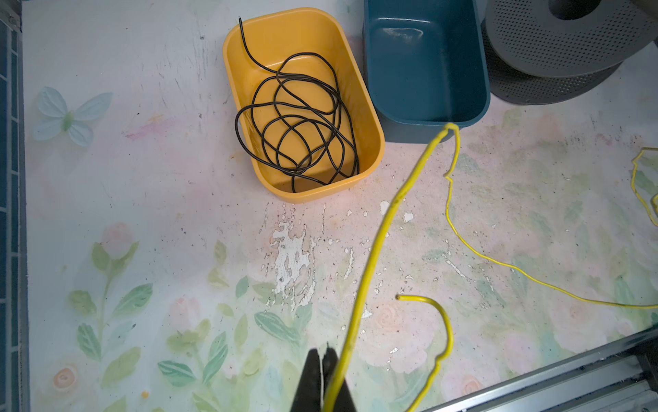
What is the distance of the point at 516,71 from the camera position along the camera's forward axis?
34.2 cm

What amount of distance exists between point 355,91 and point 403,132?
0.09 metres

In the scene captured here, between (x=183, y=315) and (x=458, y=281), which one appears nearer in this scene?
(x=183, y=315)

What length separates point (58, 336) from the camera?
28.7 centimetres

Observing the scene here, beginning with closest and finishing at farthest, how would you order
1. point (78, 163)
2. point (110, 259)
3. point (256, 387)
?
point (256, 387)
point (110, 259)
point (78, 163)

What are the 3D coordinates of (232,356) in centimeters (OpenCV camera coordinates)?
(-11.1, 15.4, 29.2)

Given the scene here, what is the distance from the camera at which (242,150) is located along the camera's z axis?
1.135 ft

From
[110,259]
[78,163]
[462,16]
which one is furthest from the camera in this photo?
[462,16]

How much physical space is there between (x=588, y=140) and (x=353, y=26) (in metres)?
0.43

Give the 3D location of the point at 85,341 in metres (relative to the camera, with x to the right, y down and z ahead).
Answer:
(-0.293, 0.134, 0.288)

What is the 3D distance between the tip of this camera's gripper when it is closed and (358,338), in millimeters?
232

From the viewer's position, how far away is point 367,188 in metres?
0.34

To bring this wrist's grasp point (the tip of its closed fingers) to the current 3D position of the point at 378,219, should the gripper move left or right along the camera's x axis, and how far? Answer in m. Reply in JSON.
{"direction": "right", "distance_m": 0.085}

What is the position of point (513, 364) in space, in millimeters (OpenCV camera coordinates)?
(259, 173, 307)

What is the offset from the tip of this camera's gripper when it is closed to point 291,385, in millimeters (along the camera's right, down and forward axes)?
(-35, 136, 195)

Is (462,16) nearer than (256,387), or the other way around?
(256,387)

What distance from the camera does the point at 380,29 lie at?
0.40 meters

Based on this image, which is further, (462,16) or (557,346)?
(462,16)

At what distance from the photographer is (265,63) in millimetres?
364

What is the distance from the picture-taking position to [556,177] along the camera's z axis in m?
0.36

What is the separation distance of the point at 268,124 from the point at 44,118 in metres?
0.33

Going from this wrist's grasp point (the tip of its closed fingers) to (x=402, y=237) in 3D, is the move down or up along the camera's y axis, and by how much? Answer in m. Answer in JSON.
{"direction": "up", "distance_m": 0.033}

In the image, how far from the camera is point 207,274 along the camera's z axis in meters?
0.31

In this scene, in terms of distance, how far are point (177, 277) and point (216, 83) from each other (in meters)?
0.28

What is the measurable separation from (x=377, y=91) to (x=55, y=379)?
22.28 inches

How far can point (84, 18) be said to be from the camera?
37.8 cm

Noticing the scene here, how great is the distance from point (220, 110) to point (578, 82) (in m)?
0.52
